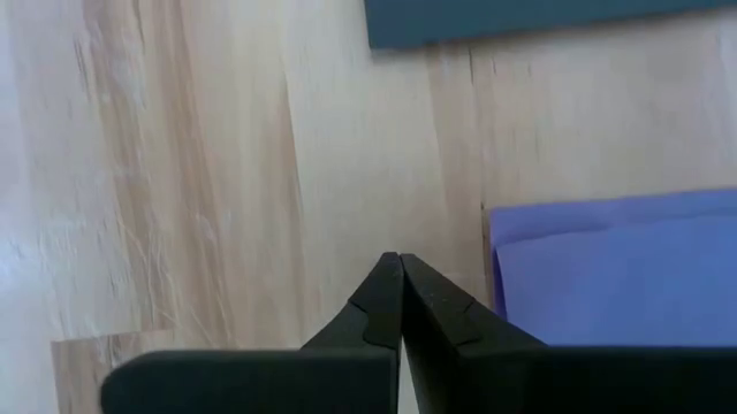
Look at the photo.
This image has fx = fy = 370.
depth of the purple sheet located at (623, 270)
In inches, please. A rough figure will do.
4 inches
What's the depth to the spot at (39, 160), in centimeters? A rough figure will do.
12 centimeters
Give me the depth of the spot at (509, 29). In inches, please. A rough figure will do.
5 inches
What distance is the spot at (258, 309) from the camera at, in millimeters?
120 millimeters
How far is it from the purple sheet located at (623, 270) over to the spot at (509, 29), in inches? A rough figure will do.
3 inches
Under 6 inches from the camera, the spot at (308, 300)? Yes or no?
Yes
